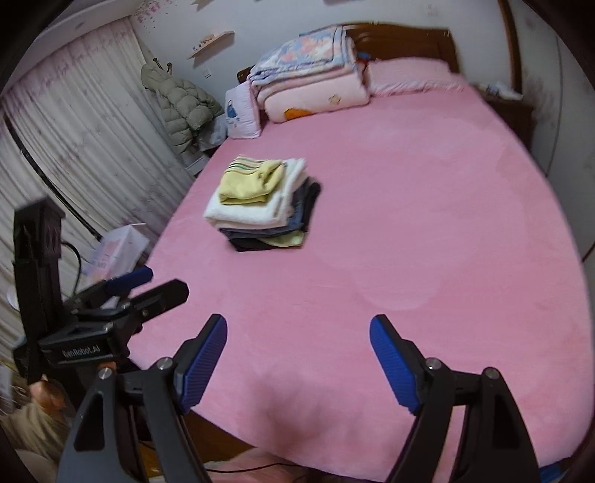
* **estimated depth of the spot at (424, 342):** 36.8 cm
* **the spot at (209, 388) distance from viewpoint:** 46.6 cm
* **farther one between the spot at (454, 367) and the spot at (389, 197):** The spot at (389, 197)
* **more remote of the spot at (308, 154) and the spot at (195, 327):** The spot at (308, 154)
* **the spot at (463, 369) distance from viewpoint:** 30.0 cm
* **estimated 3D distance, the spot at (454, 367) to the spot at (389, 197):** 48.6 cm
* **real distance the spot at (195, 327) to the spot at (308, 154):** 80.7 cm
